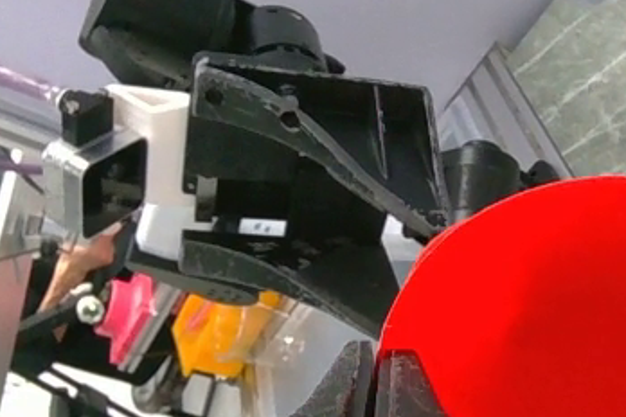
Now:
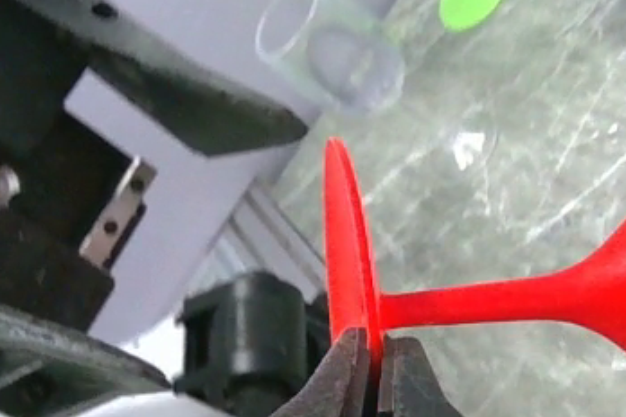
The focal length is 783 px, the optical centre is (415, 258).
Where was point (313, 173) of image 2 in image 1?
[549, 45]
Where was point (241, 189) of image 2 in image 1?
[482, 52]
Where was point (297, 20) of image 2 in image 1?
out of view
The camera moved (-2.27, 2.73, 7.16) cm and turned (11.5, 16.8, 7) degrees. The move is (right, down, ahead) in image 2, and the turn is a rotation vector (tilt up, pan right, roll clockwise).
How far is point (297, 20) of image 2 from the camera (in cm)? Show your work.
In image 1: out of view, so can't triangulate
Depth by eye ≈ 49.0 cm
